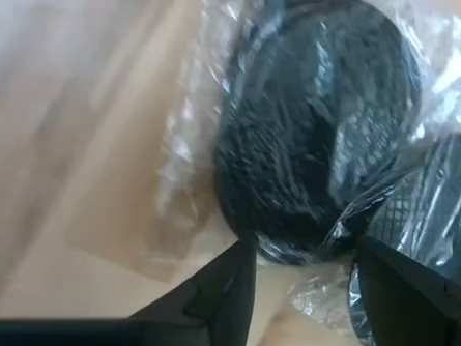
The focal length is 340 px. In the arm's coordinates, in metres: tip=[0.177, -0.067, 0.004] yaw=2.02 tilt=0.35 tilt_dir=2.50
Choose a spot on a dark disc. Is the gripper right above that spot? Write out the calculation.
Dark disc: at (323, 92)
Spot straight below the gripper: (294, 233)
Offset right in the picture ≈ 0.010 m
Offset up in the picture ≈ 0.051 m
Picture right, in the arm's axes = (cos(yaw), sin(yaw)) = (cos(2.02), sin(2.02)) = (-0.434, 0.901)
Picture up, in the arm's axes = (-sin(yaw), cos(yaw)) = (-0.901, -0.434)
Move = offset right × picture right + offset up × picture up = 0.010 × (-0.434, 0.901) + 0.051 × (-0.901, -0.434) = (-0.050, -0.013) m
New position = tip + move = (0.177, -0.067) + (-0.050, -0.013) = (0.127, -0.080) m
Distance to move = √((-0.050)² + (-0.013)²) = 0.052 m
Lined up (within 0.02 m)? 0.052 ≥ 0.02, so no
